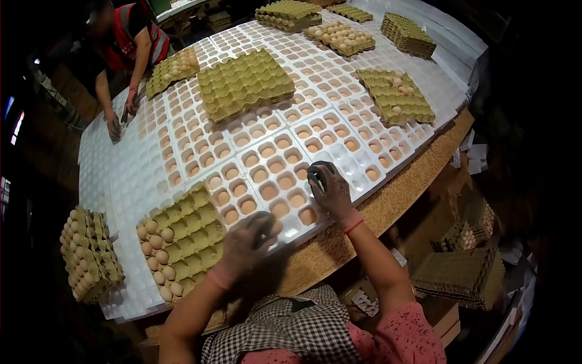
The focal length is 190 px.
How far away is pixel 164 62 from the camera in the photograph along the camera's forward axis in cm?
70.8

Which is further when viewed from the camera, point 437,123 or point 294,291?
point 437,123

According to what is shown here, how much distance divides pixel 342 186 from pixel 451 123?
36.19 inches

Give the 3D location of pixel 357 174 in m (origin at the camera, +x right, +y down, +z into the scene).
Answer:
(0.222, -0.015, 0.522)

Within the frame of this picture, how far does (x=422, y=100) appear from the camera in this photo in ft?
1.906

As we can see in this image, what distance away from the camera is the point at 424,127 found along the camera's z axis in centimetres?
56.9

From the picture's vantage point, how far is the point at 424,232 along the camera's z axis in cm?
119.4

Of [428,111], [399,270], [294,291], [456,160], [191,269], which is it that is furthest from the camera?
[456,160]

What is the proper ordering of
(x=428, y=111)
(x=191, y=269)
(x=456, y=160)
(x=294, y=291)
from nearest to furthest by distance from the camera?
(x=191, y=269)
(x=294, y=291)
(x=428, y=111)
(x=456, y=160)

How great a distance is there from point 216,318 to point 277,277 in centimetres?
27.2

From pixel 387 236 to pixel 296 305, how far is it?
3.588 ft

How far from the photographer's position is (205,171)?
0.524m

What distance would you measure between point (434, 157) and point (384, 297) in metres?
0.649

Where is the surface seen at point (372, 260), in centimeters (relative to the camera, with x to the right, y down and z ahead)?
(17.8, 16.1, 31.2)

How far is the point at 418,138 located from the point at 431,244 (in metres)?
1.209

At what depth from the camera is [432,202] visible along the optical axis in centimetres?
123.0

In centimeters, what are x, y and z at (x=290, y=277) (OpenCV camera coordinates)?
(2.4, 29.0, 49.7)

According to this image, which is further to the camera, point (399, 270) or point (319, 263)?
point (319, 263)

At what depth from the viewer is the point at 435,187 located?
1227 mm

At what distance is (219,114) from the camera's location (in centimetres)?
52.8

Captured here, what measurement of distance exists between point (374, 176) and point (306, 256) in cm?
32.2

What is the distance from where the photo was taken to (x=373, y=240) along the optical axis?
0.331 m

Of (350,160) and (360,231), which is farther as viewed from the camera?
(350,160)
